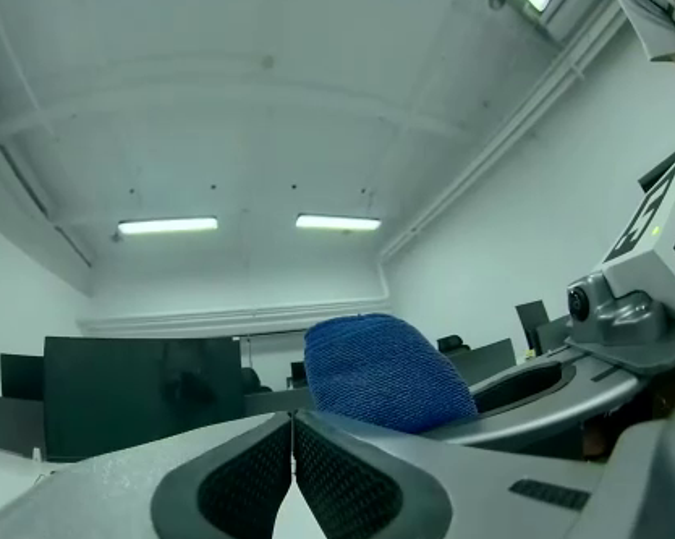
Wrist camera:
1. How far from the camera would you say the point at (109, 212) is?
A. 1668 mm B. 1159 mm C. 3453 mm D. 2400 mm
D.
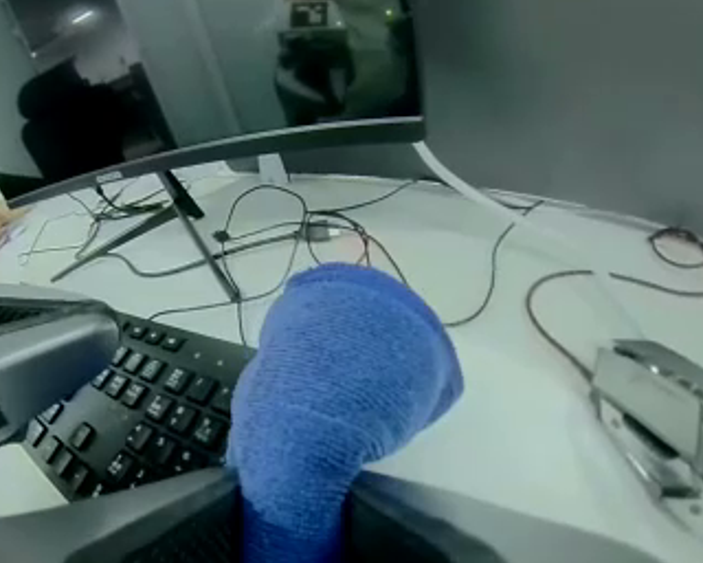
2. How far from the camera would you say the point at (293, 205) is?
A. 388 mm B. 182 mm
A.
